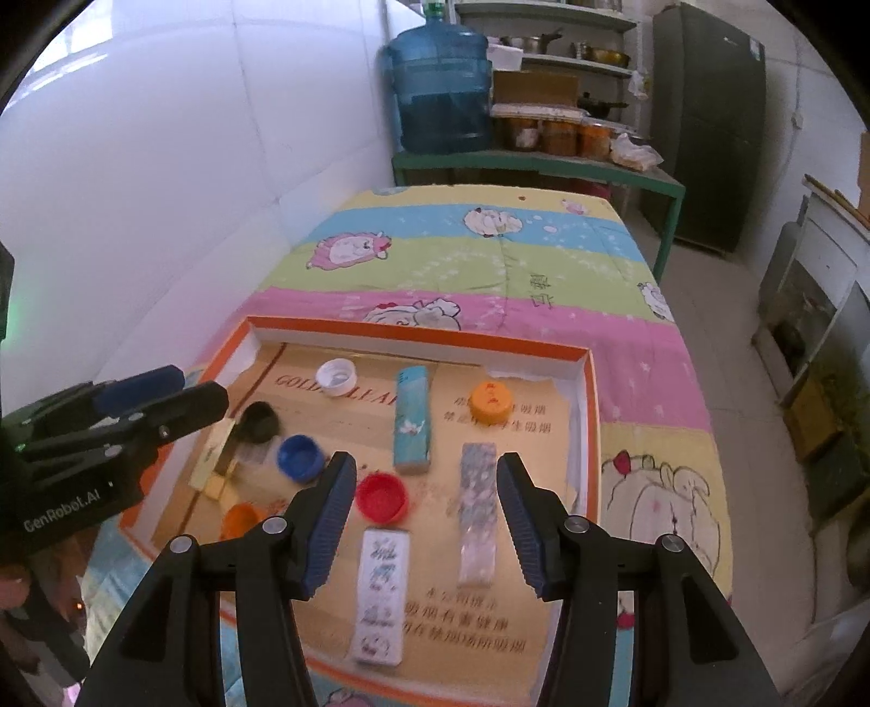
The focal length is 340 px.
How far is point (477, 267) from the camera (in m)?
0.354
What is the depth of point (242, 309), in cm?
35.3
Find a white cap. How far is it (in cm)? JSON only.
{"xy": [336, 377], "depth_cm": 25.2}
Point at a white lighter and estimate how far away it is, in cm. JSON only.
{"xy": [381, 588], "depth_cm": 14.6}
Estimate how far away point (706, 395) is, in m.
0.795
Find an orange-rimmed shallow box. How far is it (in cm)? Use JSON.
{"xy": [414, 333], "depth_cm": 24.8}
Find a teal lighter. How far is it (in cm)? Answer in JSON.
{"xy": [414, 419], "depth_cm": 21.1}
